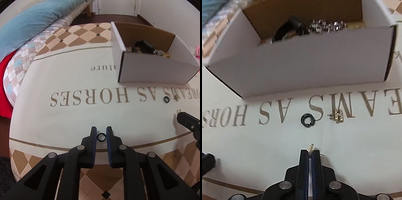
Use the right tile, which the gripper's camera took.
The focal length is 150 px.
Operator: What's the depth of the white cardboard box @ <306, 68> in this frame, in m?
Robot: 0.138
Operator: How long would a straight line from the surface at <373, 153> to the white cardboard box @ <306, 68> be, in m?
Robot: 0.096
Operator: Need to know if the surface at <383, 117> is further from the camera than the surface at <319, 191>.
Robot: yes
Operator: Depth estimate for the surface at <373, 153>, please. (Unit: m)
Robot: 0.117
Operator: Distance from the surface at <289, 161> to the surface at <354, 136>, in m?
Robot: 0.065
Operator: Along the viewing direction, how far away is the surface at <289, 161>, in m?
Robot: 0.137
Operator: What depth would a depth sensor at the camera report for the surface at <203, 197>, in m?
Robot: 0.143
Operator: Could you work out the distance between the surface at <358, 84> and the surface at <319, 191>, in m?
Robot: 0.115
